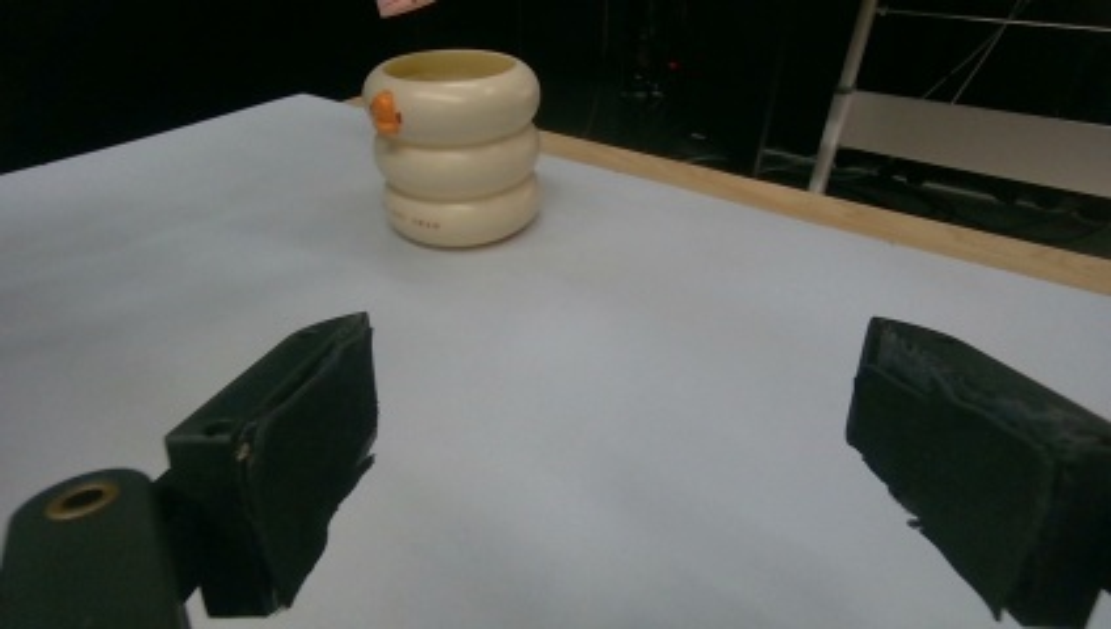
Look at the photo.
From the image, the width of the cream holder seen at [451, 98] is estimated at 9.5 centimeters.
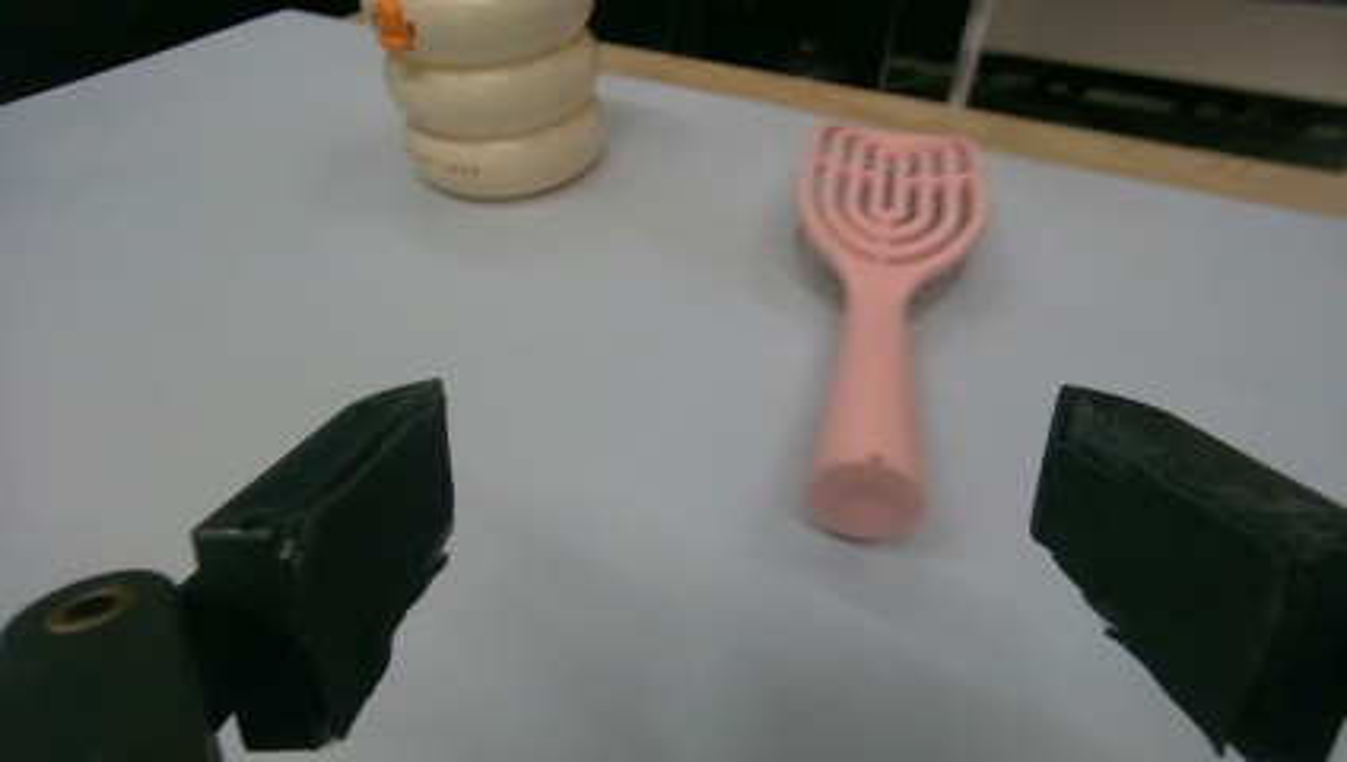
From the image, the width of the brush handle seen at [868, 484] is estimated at 2.4 centimeters.
